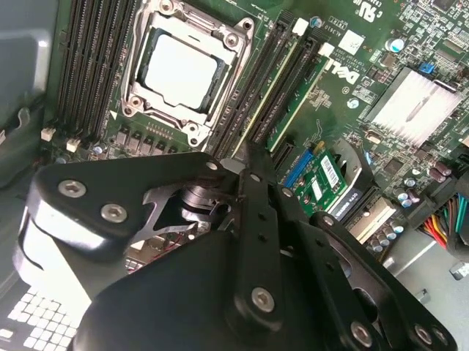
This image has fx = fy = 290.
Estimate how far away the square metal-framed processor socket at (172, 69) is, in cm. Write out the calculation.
Actual size ≈ 7.7 cm
Edge pixels: (128, 59), (234, 85)
Apparent size = √((234 − 128)² + (85 − 59)²) = 109 px
Depth = focal length × actual size ÷ apparent size = 290 × 7.7 ÷ 109 = 20.5 cm
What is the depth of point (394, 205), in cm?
24.9
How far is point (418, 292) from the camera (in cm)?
23.2
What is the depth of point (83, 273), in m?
0.07
